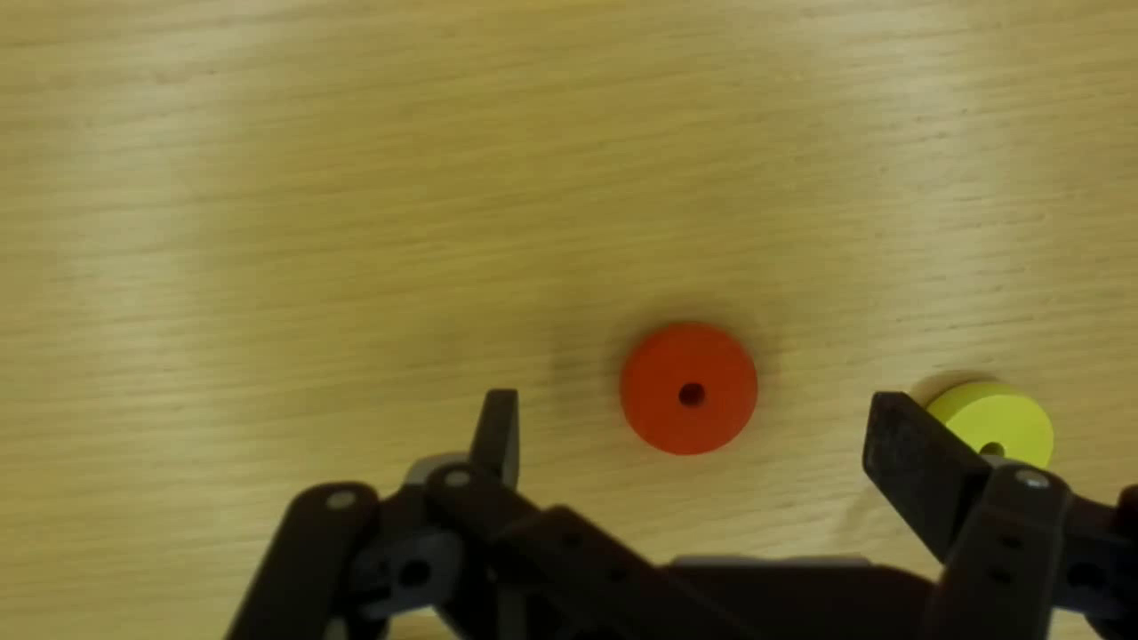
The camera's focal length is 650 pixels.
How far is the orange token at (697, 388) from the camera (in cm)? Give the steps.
Physical size ≈ 3.6 cm
Edge pixels: (621, 388), (757, 388)
Apparent size = 757 − 621 = 136 px
Distance = focal length × physical size / apparent size = 650 × 3.6 / 136 = 17.2 cm
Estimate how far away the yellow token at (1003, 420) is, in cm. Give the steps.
Physical size ≈ 3.3 cm
Edge pixels: (931, 403), (1053, 433)
Apparent size = √((1053 − 931)² + (433 − 403)²) = 126 px
Distance = focal length × physical size / apparent size = 650 × 3.3 / 126 = 17.0 cm
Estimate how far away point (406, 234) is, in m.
0.167
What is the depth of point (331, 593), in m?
0.087
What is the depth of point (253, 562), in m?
0.193
